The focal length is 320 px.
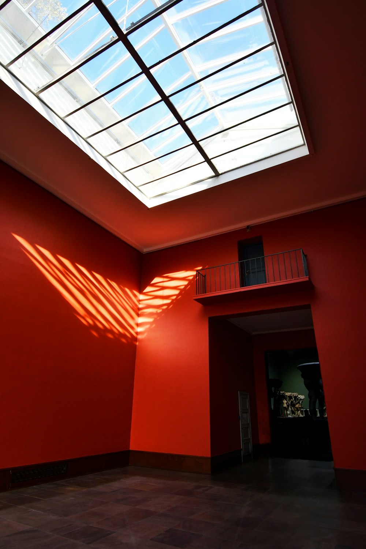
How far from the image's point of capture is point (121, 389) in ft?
31.1

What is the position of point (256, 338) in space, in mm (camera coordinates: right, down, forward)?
(2882, 2496, 12531)

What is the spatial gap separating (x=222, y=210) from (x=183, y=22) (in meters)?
4.73

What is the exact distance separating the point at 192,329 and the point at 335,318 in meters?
3.91

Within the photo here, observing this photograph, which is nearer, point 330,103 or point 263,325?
point 330,103

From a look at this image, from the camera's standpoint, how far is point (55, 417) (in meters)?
7.32

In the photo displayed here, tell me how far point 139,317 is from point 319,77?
8.13m

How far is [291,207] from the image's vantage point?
9.20 metres

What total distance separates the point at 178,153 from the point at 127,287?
4647mm

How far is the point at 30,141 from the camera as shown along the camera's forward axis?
6.96 m

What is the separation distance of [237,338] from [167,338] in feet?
8.89

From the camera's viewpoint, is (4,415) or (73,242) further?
(73,242)

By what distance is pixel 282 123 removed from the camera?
7.25m

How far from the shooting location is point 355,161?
24.7ft

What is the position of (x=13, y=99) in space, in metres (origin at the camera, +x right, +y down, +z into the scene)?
(-3.21, -3.32, 6.08)

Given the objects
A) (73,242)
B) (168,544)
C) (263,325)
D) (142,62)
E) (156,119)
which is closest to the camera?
(168,544)

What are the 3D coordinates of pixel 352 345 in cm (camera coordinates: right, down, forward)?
(393, 164, 743)

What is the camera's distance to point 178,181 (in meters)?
8.84

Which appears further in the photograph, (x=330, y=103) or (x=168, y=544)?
(x=330, y=103)

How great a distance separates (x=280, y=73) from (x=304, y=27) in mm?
1018

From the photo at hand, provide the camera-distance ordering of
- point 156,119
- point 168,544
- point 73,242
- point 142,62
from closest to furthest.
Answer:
1. point 168,544
2. point 142,62
3. point 156,119
4. point 73,242

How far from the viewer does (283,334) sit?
11938mm

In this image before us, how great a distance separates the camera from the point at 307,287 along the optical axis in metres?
8.20
